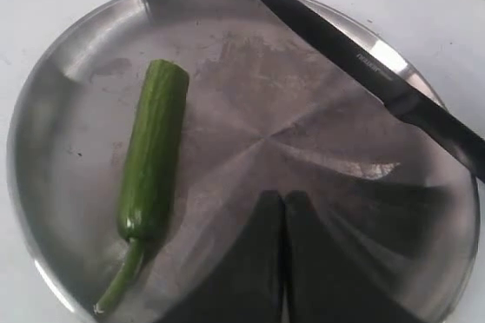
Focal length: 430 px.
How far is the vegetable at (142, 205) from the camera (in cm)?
22.1
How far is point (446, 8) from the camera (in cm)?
41.5
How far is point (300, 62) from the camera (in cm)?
30.4
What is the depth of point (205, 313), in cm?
6.4
